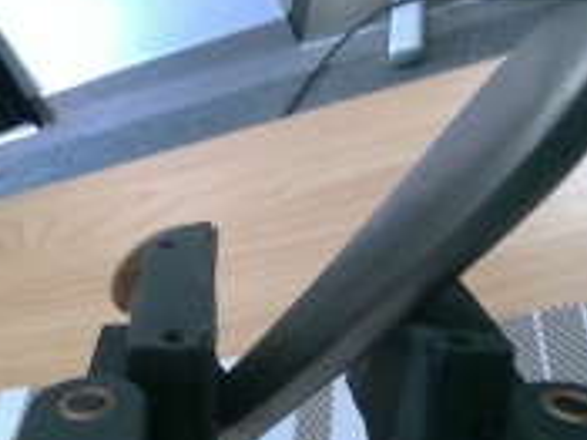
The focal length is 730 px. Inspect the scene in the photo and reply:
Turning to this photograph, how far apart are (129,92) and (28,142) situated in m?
0.314

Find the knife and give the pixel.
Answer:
(451, 206)

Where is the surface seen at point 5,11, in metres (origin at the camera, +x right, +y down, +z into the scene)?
(-0.724, -0.521, 1.780)

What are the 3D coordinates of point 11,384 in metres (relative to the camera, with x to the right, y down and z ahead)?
(-0.111, 0.065, 0.276)

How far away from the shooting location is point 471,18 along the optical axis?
1509mm

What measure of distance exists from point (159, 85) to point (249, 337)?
1.691 m

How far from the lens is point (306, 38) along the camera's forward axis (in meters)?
1.735

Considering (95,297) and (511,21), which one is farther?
(511,21)

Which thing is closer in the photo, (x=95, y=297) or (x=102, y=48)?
(x=95, y=297)

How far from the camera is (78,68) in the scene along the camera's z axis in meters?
1.878

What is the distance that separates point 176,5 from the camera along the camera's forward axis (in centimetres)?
172.0

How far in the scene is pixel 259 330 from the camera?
249 mm

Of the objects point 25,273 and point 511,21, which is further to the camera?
point 511,21

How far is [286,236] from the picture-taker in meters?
0.281

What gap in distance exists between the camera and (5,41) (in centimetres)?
184.0

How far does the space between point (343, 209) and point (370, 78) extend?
125.7 cm

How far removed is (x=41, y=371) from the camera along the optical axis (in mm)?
276

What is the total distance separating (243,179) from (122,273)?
6.6 centimetres
